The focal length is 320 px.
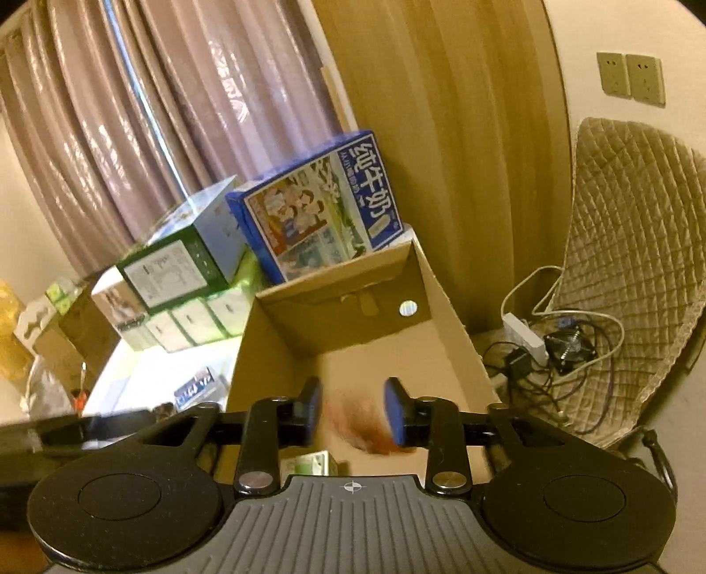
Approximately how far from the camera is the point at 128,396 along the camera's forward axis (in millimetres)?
556

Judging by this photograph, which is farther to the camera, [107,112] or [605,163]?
[107,112]

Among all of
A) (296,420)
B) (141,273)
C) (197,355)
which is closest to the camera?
(296,420)

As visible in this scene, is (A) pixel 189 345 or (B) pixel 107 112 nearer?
(A) pixel 189 345

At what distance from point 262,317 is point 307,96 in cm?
122.4

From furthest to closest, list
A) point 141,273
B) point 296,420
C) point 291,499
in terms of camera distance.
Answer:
point 141,273 → point 296,420 → point 291,499

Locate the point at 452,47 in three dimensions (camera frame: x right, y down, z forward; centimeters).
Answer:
(20.3, -52.1, 49.2)

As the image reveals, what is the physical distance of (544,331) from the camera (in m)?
0.742

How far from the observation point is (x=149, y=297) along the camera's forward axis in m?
0.542

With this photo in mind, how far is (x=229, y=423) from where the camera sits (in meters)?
0.085

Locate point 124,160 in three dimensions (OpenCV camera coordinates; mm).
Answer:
(-1147, -731, 1253)

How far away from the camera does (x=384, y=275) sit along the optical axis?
0.407 m

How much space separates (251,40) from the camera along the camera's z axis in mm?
1047

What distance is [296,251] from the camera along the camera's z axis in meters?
0.548

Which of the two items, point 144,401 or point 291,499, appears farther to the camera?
point 144,401

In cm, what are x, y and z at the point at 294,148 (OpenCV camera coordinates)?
(-26.2, -72.2, 138.3)

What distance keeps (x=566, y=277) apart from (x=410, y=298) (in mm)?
543

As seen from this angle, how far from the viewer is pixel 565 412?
0.592m

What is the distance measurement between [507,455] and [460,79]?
2.338ft

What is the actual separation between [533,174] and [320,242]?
545mm

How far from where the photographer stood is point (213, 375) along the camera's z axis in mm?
479

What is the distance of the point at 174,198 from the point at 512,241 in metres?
1.474

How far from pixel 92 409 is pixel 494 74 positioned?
1.157 meters
